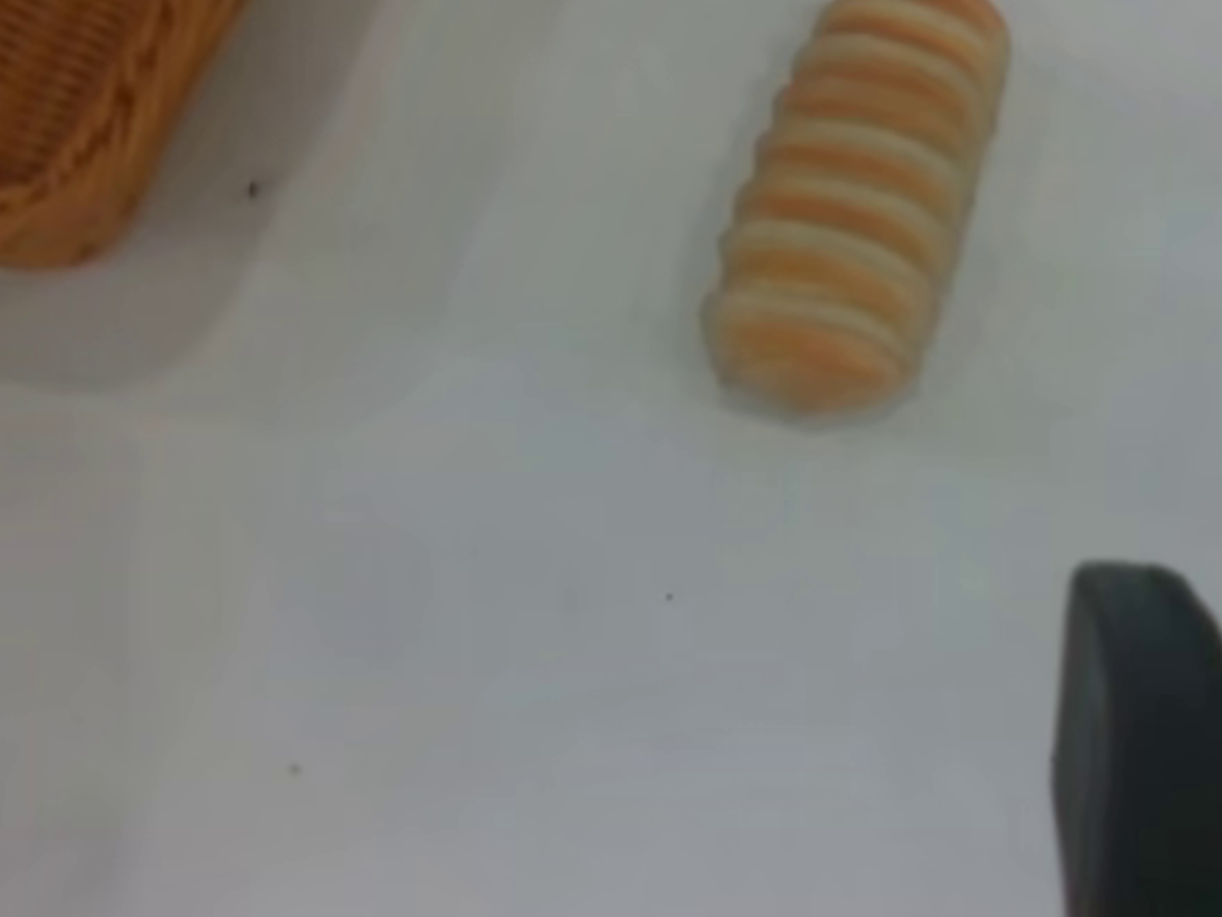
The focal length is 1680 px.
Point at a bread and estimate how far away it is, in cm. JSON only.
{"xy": [862, 193], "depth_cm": 46.6}
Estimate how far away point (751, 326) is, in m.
0.456
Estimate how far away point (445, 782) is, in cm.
43.1
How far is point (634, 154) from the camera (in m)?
0.521
